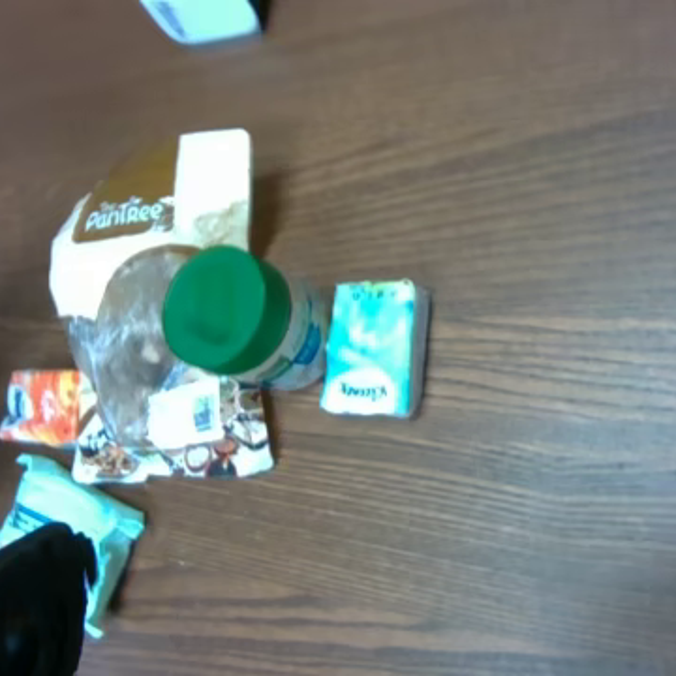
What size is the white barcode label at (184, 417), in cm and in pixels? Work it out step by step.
True size ≈ 3.7 cm
Endpoints: (182, 386), (186, 445)
Apparent size = √((186 − 182)² + (445 − 386)²) = 59 px
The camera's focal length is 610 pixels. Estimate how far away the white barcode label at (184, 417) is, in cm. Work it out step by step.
Distance from the camera = focal length × true size / apparent size = 610 × 3.7 / 59 = 38.3 cm
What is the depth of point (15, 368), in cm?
48.6
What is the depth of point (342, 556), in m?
0.342
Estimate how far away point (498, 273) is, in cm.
34.5
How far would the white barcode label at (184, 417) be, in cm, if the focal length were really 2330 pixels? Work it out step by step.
Distance from the camera = focal length × true size / apparent size = 2330 × 3.7 / 59 = 146.1 cm
